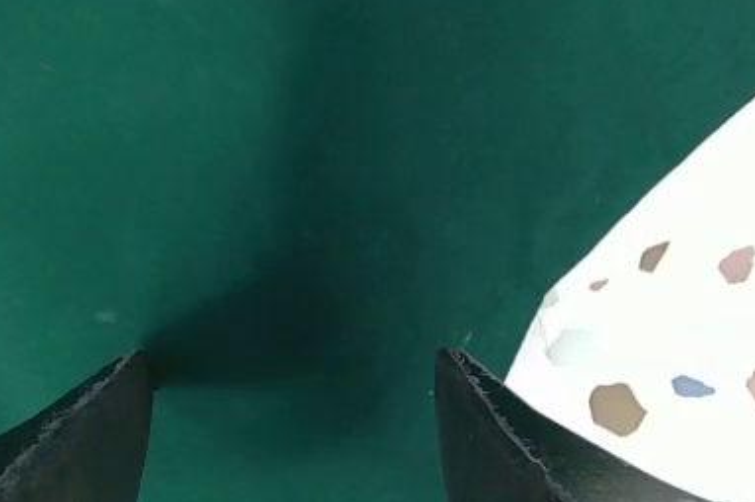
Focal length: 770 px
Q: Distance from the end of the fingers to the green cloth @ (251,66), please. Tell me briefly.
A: About 5.6 cm from the green cloth.
